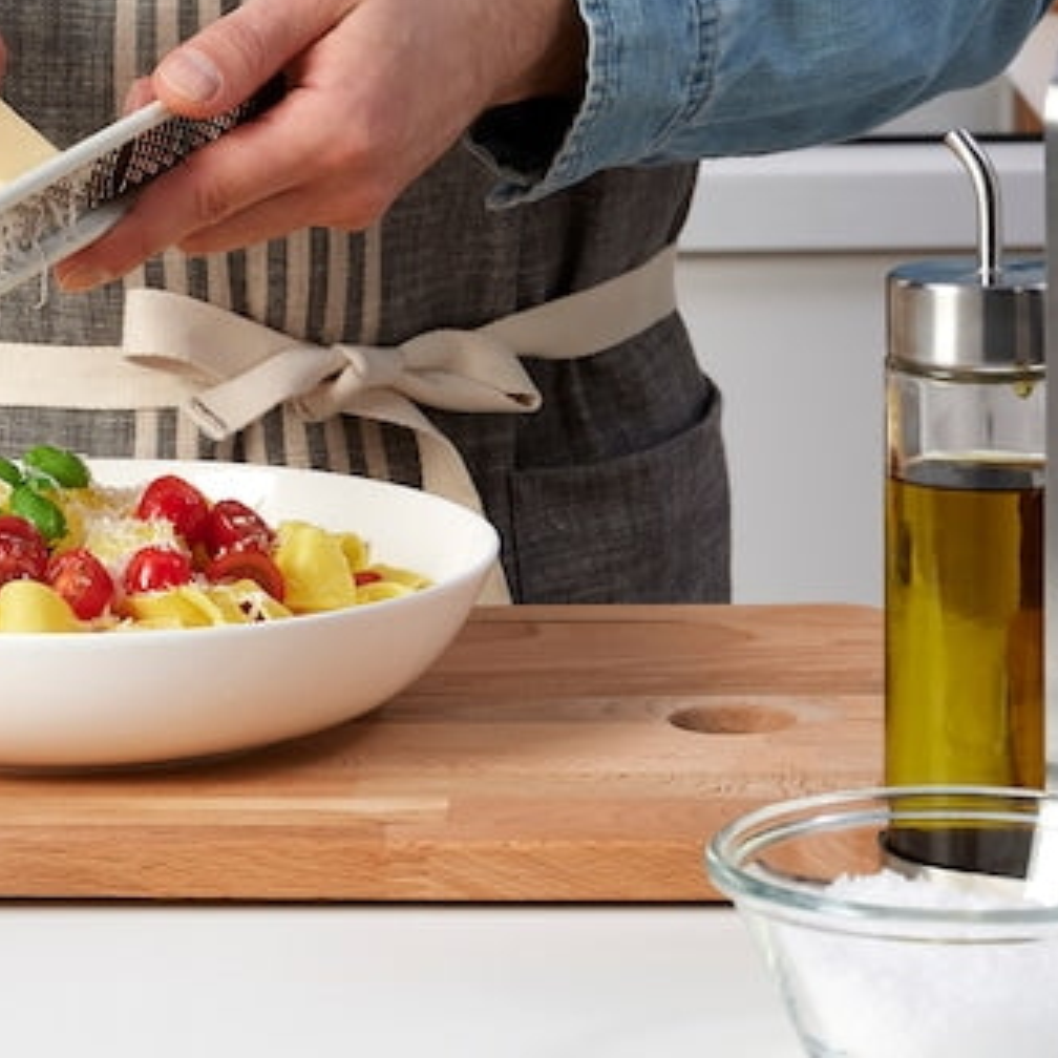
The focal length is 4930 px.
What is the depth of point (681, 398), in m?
1.975
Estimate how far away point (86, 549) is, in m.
1.560
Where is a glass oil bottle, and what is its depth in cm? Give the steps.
Location: (968, 511)
Edges: (961, 782), (968, 140)
Size in the image = √((968 − 961)² + (782 − 140)²) = 642 px
Actual size ≈ 18.6 cm
Distance from the camera = focal length × actual size / size in the image = 4930 × 18.6 / 642 = 142.8 cm
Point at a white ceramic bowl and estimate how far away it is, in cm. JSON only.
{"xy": [67, 669], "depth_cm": 148.0}
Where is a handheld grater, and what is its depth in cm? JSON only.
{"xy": [58, 209], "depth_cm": 155.6}
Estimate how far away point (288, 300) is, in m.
1.864
